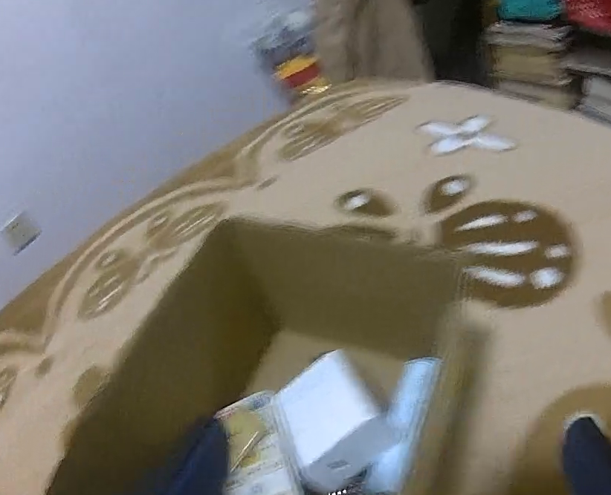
The spot at (163, 88) from the spot at (566, 242), distance? Measure in cm.
=> roughly 114.7 centimetres
Depth reading at the spot at (368, 165)? Measure in cm.
=> roughly 45.1 centimetres
Work out how far the spot at (391, 370) is from the camera's viewpoint. Measure in cm.
=> roughly 27.4 centimetres
Camera-to-spot at (566, 242) range? Measure in cm.
=> roughly 30.5 centimetres
What's the depth of the spot at (163, 88) in this frame? Measure in cm.
=> roughly 118.2 centimetres
Work out how far the spot at (403, 342) is from the camera's viewpoint. Measure in cm.
=> roughly 26.3 centimetres
